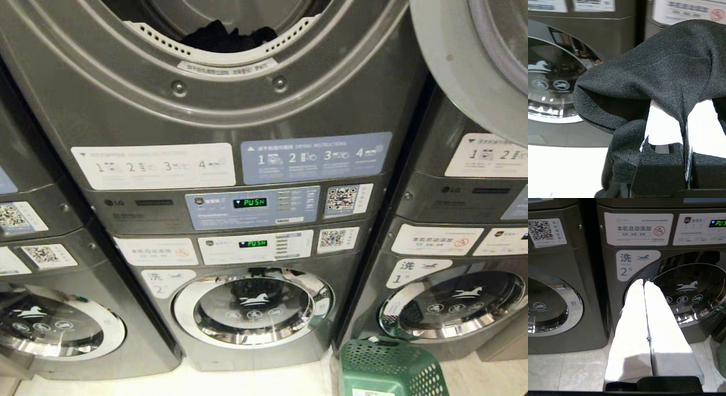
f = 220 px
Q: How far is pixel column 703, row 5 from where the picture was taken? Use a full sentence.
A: Seen from the camera, pixel column 703, row 5 lies at a depth of 50.3 cm.
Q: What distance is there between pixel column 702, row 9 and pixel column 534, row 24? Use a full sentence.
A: The Euclidean distance from pixel column 702, row 9 to pixel column 534, row 24 measures 44.8 cm.
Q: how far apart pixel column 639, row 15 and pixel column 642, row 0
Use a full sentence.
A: A straight line from pixel column 639, row 15 to pixel column 642, row 0 would be 4.7 cm long.
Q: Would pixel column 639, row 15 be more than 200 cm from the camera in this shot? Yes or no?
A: No
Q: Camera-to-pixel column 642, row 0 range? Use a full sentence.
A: The range from the camera to pixel column 642, row 0 is 58.5 cm.
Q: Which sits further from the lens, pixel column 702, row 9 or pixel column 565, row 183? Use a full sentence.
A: Comparing pixel column 702, row 9 and pixel column 565, row 183, the more distant object is pixel column 565, row 183.
